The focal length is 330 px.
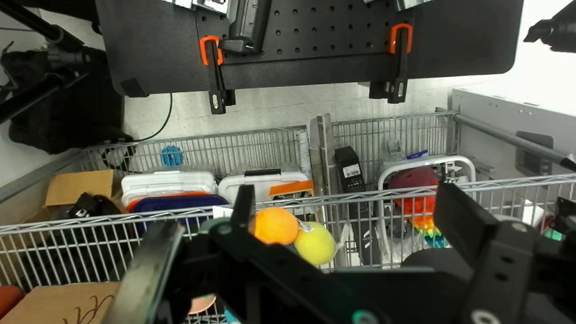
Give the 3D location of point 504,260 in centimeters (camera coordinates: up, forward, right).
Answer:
(-2.7, 9.1, 6.0)

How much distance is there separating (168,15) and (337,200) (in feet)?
1.318

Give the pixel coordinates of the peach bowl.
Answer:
(203, 303)

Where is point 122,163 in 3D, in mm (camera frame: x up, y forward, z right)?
(-4, 1268, -631)

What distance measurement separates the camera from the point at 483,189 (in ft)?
1.951

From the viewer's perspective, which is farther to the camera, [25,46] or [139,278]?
[25,46]

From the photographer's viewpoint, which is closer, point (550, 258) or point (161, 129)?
point (550, 258)

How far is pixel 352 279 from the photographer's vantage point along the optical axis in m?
0.090

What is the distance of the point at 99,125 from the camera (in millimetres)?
1035

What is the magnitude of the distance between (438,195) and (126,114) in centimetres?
130.1

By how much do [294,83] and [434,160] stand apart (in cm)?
73.9

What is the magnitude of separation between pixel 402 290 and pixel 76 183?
3.765 feet

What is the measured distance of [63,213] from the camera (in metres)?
0.993

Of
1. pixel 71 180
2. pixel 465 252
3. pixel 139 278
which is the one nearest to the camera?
pixel 139 278

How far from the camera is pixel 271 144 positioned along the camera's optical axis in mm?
1257

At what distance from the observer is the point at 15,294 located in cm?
63.7

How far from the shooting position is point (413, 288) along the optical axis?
8.9 centimetres

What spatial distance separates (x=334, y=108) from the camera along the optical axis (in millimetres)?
1247
